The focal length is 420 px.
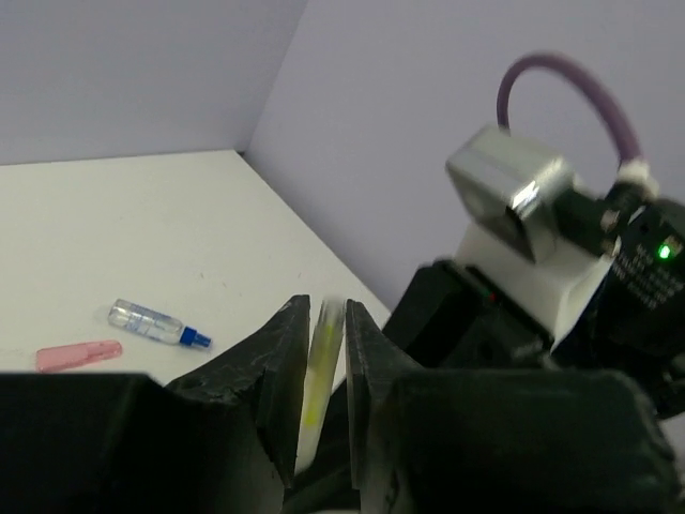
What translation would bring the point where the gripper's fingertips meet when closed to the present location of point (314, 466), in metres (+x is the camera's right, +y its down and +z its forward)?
(-0.005, 0.066, 0.020)

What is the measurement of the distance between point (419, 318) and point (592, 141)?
22.11 inches

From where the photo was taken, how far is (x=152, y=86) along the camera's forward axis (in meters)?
0.699

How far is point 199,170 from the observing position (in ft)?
2.774

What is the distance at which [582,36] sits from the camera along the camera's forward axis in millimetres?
568

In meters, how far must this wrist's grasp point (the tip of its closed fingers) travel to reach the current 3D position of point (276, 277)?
0.596

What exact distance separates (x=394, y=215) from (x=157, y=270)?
0.430 meters

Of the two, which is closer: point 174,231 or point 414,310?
point 414,310

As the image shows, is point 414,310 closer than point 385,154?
Yes

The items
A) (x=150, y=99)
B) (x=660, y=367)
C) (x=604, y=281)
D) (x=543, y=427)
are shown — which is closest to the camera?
(x=543, y=427)

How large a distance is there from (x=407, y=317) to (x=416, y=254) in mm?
631

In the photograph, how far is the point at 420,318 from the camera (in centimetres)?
17.6

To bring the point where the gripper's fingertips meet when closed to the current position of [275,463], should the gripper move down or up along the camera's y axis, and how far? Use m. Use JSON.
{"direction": "down", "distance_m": 0.022}

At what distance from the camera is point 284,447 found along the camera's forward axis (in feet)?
0.293

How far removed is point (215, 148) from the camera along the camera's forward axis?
91.7 centimetres

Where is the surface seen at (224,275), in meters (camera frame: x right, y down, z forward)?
(-0.191, 0.024, 0.679)

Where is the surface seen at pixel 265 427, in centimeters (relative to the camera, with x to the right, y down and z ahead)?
(-1.3, 2.7, 6.9)

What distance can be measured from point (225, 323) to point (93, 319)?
0.169 metres

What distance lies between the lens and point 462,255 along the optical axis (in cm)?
19.3

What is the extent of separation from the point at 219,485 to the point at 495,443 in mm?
41

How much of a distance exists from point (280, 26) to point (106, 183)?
43.2 centimetres

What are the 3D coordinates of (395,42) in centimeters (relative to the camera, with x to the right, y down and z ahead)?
(9.1, -37.7, 72.0)

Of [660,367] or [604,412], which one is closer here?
[604,412]

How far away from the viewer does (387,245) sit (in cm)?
83.5

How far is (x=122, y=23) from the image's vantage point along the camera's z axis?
1.944 feet

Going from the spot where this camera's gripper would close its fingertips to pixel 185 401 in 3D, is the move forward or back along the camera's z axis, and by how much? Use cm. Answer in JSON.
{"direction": "back", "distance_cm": 10.7}

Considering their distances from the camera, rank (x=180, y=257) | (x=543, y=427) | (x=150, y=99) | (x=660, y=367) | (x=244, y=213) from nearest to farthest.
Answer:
1. (x=543, y=427)
2. (x=660, y=367)
3. (x=180, y=257)
4. (x=150, y=99)
5. (x=244, y=213)
